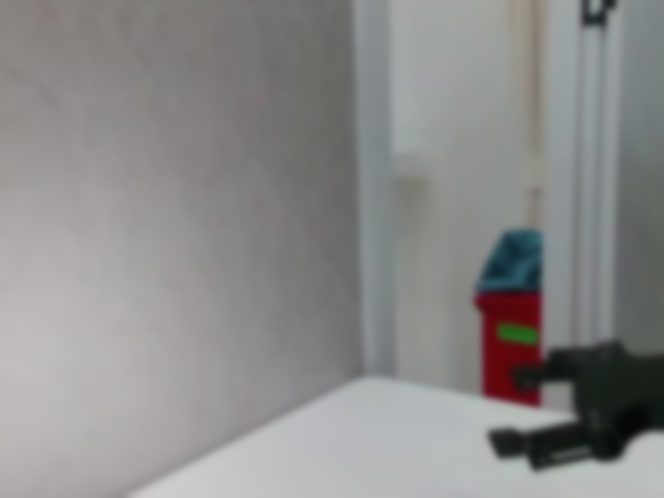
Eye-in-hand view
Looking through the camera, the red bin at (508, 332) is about 61.5 inches away.
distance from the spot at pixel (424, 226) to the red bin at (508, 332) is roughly 23.3 inches
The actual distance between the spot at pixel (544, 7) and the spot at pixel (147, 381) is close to 57.0 inches.
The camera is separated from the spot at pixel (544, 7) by 70.1 inches.
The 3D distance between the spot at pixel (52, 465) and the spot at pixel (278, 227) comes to 10.7 inches.
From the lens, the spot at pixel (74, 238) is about 22.9 inches away.
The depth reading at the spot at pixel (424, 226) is 82.6 inches.
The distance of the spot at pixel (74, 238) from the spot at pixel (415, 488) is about 13.0 inches.
